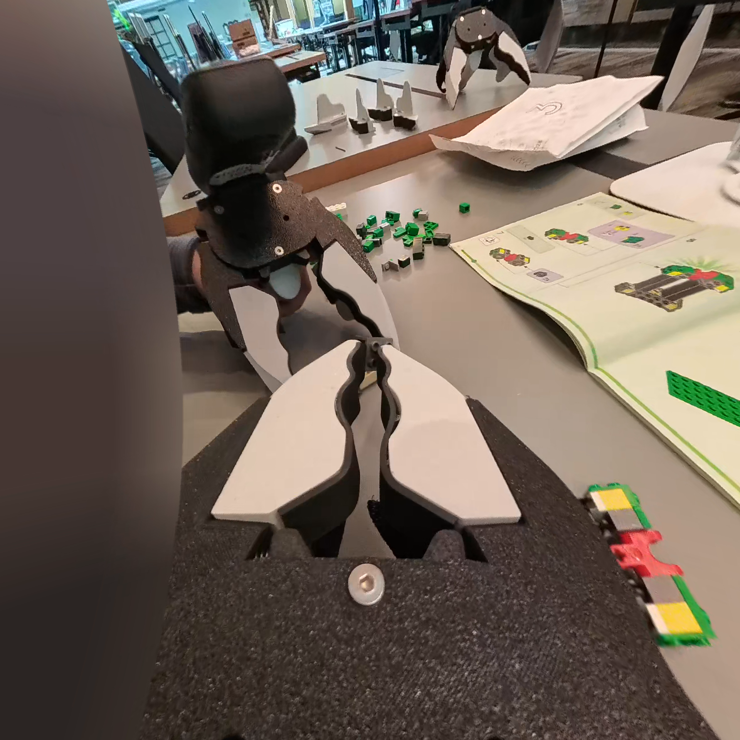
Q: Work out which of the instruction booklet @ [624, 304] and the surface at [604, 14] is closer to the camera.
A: Pretty sure it's the instruction booklet @ [624, 304].
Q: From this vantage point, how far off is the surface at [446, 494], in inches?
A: About 2.7 in from the camera.
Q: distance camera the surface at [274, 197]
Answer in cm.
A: Around 20.5 cm.
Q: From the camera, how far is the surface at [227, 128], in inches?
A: 4.9 in, roughly.
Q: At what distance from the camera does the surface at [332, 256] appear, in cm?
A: That's 21.6 cm.
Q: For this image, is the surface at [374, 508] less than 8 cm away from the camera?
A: no
